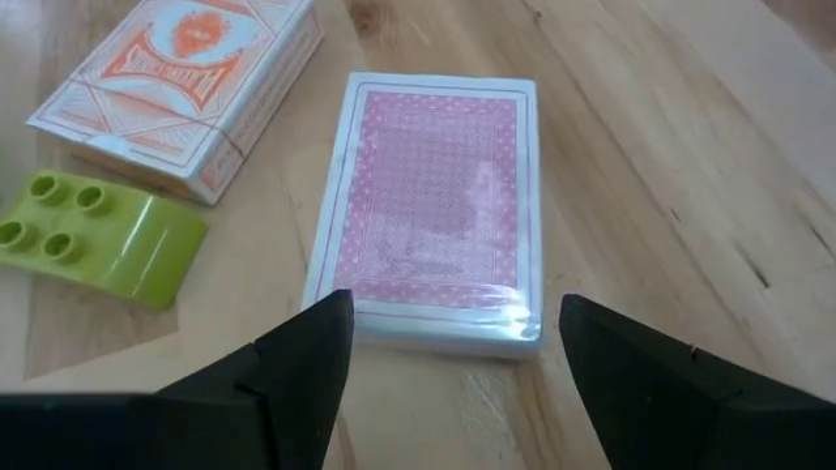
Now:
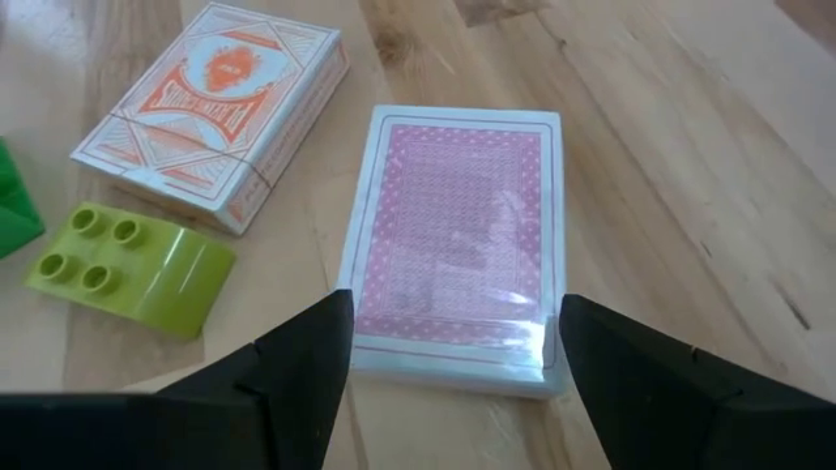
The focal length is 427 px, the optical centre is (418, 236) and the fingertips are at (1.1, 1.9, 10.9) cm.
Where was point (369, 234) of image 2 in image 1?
[345, 200]
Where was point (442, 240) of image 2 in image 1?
[419, 205]
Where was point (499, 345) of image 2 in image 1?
[478, 305]
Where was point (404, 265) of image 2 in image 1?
[381, 230]
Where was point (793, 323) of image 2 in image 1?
[754, 281]
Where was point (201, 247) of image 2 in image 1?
[172, 216]
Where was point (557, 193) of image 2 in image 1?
[532, 159]
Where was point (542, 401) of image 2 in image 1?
[519, 360]
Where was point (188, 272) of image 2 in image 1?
[159, 241]
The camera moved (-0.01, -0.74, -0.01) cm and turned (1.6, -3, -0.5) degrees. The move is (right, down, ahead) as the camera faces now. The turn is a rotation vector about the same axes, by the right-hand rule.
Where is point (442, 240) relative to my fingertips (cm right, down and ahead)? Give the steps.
Same point in image 1: (419, 205)
Lens distortion: small
Without the rotation = (419, 205) rotated by (-1.6, 3, 0.5) degrees = (442, 217)
Disparity in y = 217 - 240 = -23 px
Pixels from centre = 217 - 236 = -19 px
Depth = (focal length × move down - pixels from centre × move ahead) / disparity = (427 × (-0.74) - (-19) × (-0.01)) / (-23) = (-315.98 - 0.19) / (-23) = -316.17 / (-23) = 13.7 cm
Right of the camera = (x - centre x) × depth / focal length = (442 - 418) × 13.7 / 427 = 0.8 cm
Down from the camera = (y - centre y) × depth / focal length = (240 - 236) × 13.7 / 427 = 0.1 cm
Offset = (right, down, depth) - fingertips = (0.8, 0.1, 13.7) - (1.1, 1.9, 10.9) = (-0.3, -1.8, 2.8) cm
Would closing now pinch that exact spot? no
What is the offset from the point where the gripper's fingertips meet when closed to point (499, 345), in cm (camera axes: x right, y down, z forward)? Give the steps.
Same point in image 1: (478, 305)
Lens distortion: small
Without the rotation = (478, 305) rotated by (-1.6, 3, 0.5) degrees = (501, 319)
Disparity in y = 319 - 345 = -26 px
Pixels from centre = 319 - 236 = 83 px
Depth = (focal length × move down - pixels from centre × move ahead) / disparity = (427 × (-0.74) - 83 × (-0.01)) / (-26) = (-315.98 - (-0.83)) / (-26) = -315.15 / (-26) = 12.1 cm
Right of the camera = (x - centre x) × depth / focal length = (499 - 418) × 12.1 / 427 = 2.3 cm
Down from the camera = (y - centre y) × depth / focal length = (345 - 236) × 12.1 / 427 = 3.1 cm
Offset = (right, down, depth) - fingertips = (2.3, 3.1, 12.1) - (1.1, 1.9, 10.9) = (1.2, 1.2, 1.2) cm
Would closing now pinch that exact spot? maybe
